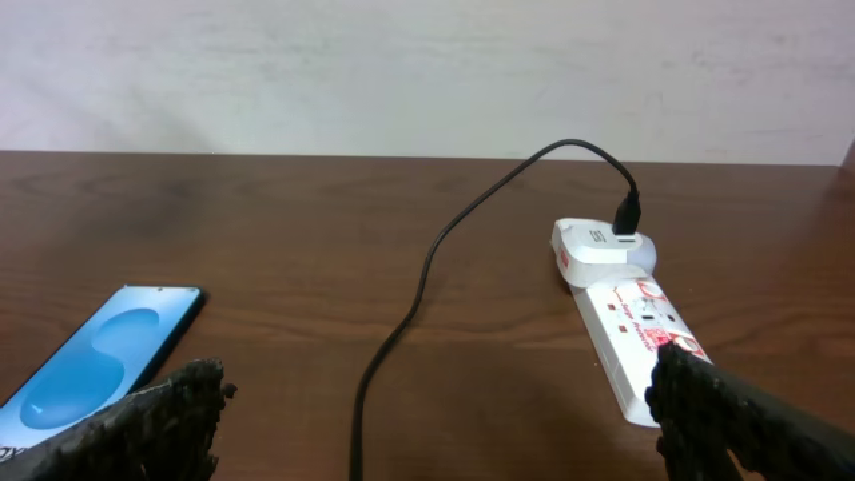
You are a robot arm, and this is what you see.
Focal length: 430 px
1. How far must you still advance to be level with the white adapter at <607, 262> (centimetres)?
21.6 cm
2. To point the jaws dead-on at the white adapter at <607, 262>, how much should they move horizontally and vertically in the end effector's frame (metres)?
right: 0.136 m and down: 0.079 m
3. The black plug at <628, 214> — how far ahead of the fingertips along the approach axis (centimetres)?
23.8 cm
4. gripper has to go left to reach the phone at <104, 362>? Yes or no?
yes
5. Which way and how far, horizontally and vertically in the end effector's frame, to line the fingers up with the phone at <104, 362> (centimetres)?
left: 21.7 cm and down: 12.6 cm
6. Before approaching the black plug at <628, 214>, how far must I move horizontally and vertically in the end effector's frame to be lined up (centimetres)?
right: 15.5 cm and down: 4.9 cm
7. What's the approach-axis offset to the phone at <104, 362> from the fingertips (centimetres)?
15.6 cm
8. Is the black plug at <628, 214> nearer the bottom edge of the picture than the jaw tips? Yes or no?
no
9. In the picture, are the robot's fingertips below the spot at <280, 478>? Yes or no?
no
